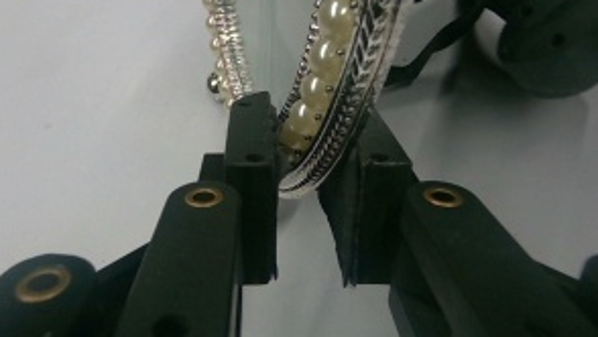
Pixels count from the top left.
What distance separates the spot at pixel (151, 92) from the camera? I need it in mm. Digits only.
189
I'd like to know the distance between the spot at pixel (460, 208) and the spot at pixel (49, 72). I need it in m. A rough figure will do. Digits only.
0.21
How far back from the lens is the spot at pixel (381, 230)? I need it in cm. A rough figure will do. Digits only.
8
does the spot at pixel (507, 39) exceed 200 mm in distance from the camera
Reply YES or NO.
NO
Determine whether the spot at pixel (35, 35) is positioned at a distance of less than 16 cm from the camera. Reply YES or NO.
NO
